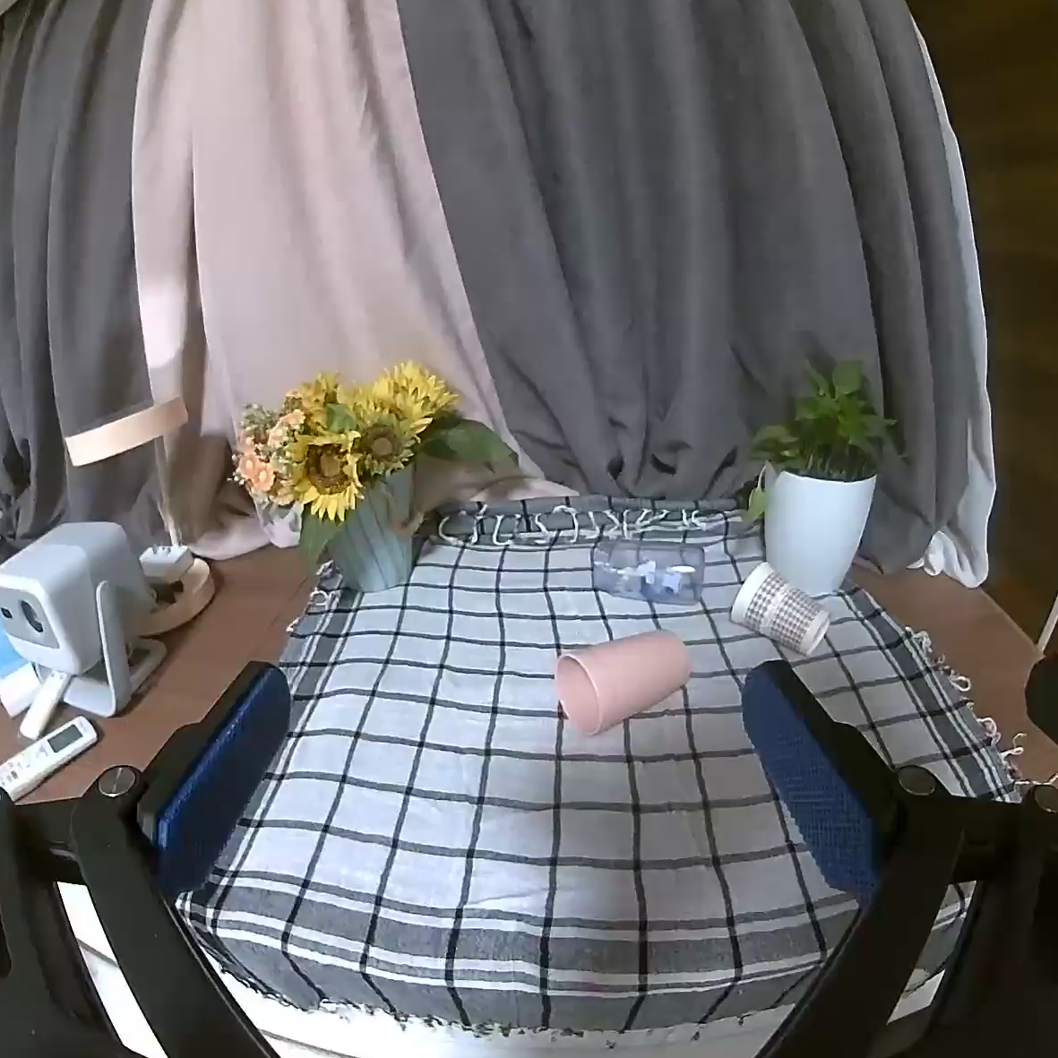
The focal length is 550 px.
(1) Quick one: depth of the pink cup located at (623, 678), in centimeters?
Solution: About 42.3cm
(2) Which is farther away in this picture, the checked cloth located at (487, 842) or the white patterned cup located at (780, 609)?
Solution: The white patterned cup
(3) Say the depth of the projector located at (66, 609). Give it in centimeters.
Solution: About 40.0cm
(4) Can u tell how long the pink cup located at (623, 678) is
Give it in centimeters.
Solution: About 11.9cm
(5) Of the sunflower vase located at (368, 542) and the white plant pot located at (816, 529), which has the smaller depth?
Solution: The white plant pot
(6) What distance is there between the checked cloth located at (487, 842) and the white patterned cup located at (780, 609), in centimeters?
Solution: About 34.8cm
